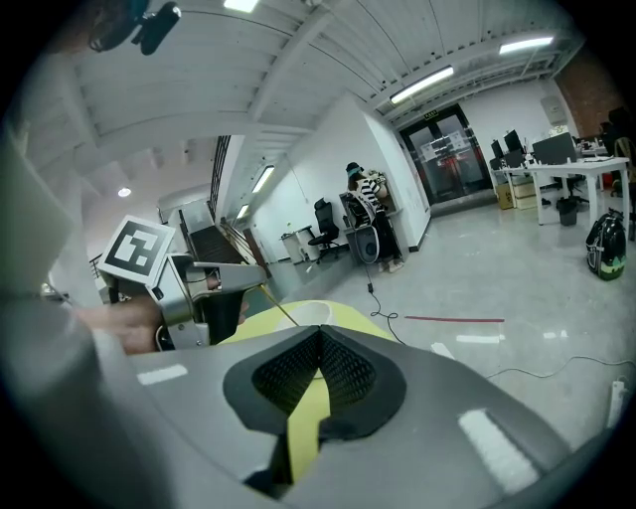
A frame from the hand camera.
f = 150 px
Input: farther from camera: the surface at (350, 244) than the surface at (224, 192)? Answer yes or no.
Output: No
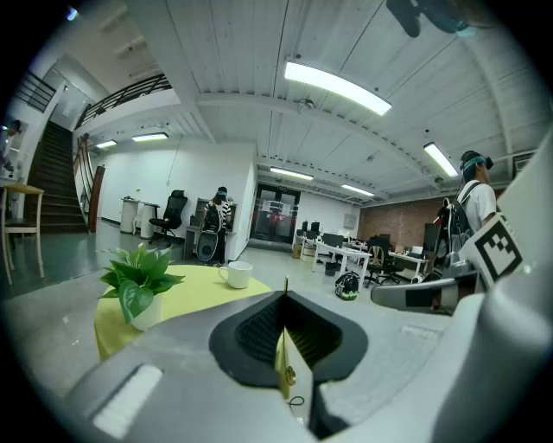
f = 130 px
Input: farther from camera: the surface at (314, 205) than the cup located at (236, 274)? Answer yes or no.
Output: Yes
